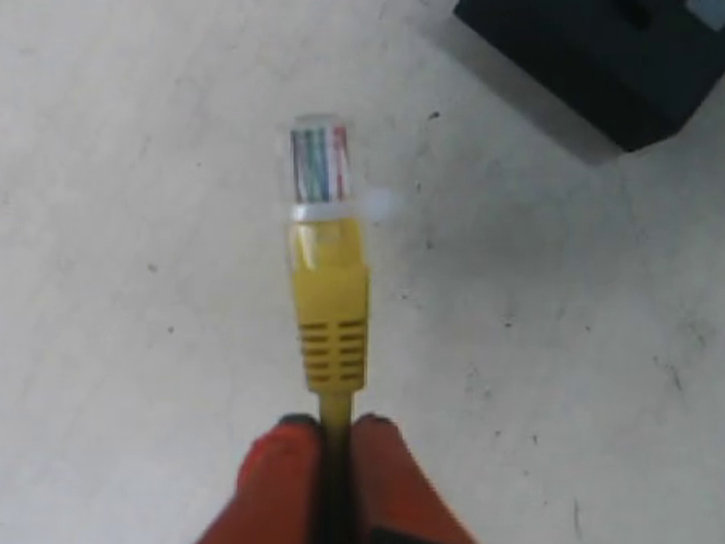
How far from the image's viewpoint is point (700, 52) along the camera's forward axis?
5.97 inches

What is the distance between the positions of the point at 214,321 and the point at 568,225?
0.083m

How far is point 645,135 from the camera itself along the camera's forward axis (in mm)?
167

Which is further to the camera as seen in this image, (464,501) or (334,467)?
(464,501)

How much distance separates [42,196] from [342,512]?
0.104m

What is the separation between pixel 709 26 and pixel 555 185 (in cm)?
4.5

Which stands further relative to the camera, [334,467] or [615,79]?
[615,79]

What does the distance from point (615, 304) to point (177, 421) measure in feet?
0.332

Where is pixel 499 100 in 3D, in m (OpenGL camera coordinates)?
(0.031, 0.039, -0.181)

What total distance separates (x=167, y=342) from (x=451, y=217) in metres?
0.069

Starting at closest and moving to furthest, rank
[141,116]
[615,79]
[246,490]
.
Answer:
[246,490] → [615,79] → [141,116]

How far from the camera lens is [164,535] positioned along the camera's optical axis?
170mm

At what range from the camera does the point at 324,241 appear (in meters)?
0.104

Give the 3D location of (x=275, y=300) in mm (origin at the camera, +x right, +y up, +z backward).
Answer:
(-19, -6, -174)

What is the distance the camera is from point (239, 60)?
0.575 feet

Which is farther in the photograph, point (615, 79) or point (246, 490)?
point (615, 79)

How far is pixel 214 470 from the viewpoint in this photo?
0.563 feet

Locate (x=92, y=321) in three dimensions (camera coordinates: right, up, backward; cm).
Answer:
(-5.9, -1.1, -17.0)

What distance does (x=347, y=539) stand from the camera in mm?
105

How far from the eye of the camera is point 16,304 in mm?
168

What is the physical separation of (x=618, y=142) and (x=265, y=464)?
0.395ft

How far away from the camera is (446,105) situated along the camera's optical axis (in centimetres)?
18.0

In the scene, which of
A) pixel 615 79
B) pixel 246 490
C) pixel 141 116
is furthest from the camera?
pixel 141 116
